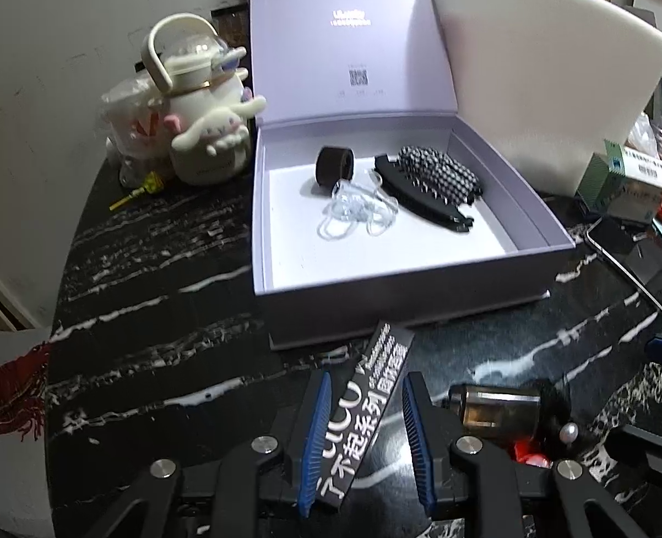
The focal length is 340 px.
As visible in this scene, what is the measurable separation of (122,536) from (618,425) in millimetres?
280

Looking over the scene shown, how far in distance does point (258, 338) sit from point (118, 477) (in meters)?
0.145

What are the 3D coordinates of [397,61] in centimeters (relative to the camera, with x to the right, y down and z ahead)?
(6.8, -23.5, 32.3)

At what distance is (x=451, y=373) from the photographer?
203 millimetres

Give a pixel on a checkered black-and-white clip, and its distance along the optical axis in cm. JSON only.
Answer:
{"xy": [441, 172], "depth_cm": 31.5}

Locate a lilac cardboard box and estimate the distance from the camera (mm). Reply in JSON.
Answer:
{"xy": [409, 273], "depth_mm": 187}

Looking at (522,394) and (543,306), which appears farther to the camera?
(543,306)

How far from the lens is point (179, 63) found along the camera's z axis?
0.834ft

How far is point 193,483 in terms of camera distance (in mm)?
66

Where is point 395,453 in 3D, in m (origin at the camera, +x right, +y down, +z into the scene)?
(0.036, 0.106, 0.171)

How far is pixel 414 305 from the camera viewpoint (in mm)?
213

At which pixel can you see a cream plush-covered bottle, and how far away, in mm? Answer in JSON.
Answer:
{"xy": [205, 119], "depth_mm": 281}

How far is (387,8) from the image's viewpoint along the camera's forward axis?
1.018 ft

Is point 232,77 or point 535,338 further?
point 232,77

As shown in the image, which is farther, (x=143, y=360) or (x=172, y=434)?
(x=143, y=360)

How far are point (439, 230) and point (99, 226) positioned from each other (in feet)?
1.248

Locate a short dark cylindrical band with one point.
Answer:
[334,168]

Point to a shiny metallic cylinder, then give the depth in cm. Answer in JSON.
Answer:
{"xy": [497, 406], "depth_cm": 14.2}

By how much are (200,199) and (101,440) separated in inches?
10.18

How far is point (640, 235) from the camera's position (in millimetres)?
286

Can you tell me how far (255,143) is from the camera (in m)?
0.360

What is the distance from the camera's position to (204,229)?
31.2 centimetres
